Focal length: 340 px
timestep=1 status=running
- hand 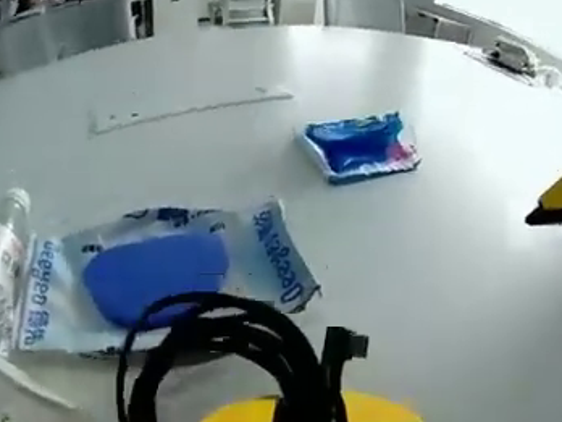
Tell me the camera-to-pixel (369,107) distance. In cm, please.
50.4
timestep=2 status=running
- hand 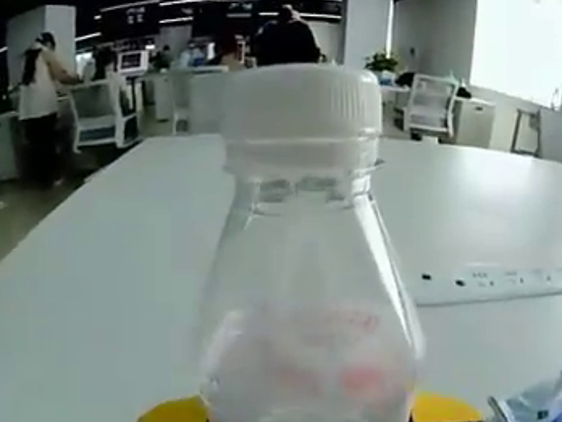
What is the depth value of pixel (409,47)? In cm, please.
533.3
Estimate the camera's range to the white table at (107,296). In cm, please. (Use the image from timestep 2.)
26.5
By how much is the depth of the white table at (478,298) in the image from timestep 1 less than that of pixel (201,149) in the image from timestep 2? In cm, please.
45.4
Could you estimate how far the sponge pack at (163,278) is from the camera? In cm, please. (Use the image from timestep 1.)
22.3
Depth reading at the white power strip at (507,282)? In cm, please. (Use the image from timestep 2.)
27.9
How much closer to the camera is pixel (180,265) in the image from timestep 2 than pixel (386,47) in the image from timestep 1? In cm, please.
60.1
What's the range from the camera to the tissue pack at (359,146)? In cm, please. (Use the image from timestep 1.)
36.8
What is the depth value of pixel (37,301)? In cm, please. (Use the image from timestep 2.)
25.2
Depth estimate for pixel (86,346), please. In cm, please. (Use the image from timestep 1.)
17.7
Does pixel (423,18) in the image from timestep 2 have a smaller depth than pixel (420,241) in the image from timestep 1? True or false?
False.
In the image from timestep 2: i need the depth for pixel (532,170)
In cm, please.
66.7
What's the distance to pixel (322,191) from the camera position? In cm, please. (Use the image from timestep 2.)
6.3
